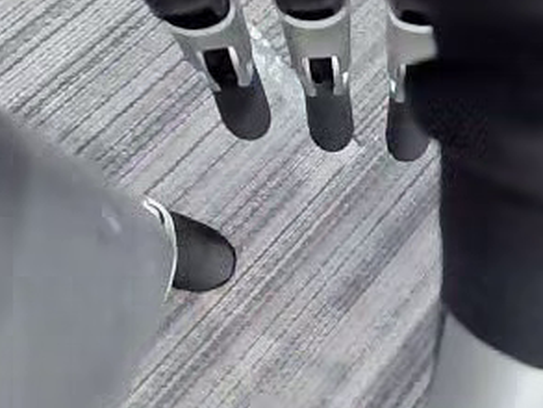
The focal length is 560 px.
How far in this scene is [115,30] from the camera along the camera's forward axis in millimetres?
565

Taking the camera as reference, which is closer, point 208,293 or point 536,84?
point 536,84

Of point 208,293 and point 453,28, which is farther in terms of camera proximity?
point 208,293

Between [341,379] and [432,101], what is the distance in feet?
1.845

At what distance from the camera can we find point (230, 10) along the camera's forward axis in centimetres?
13.8

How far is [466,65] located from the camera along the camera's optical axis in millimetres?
58

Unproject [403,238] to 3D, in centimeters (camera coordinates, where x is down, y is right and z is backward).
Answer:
(3.7, 14.7, -61.8)

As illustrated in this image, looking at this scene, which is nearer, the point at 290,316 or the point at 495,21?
the point at 495,21

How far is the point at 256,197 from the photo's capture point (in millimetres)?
582

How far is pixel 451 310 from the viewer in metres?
0.076

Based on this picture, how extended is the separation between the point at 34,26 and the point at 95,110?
0.265 feet

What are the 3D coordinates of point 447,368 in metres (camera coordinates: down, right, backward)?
(0.024, 0.025, -0.077)

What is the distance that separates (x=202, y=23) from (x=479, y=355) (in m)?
0.099

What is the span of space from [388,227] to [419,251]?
4.8cm

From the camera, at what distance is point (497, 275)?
0.065 meters

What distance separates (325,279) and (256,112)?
42.4 cm

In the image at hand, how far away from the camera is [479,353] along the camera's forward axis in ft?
0.232

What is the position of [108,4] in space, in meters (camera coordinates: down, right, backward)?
(-0.175, -0.140, -0.565)

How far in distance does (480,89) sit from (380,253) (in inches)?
22.29

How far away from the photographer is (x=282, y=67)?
0.600 metres

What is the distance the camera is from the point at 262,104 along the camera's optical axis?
185 mm
